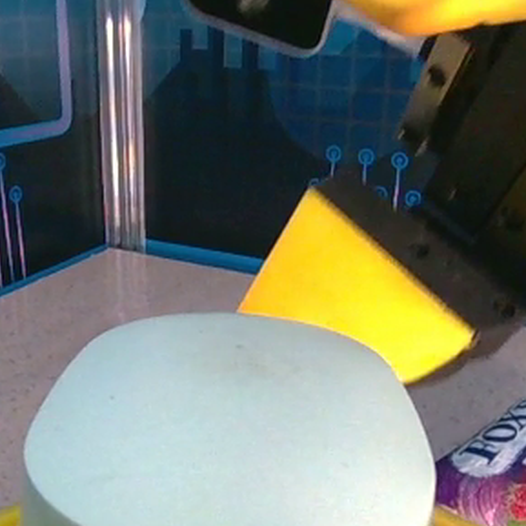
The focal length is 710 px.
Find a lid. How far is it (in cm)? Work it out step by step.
Position in the image: (230, 492)
Edges: (26, 484), (434, 484)
Span in pixels = 434 - 26 = 408 px
Real span ≈ 3.5 cm
Depth = focal length · real span / span in pixels = 710 · 3.5 / 408 = 6.1 cm
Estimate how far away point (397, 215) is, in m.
0.190
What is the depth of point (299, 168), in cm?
80.5
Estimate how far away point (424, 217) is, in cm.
19.1
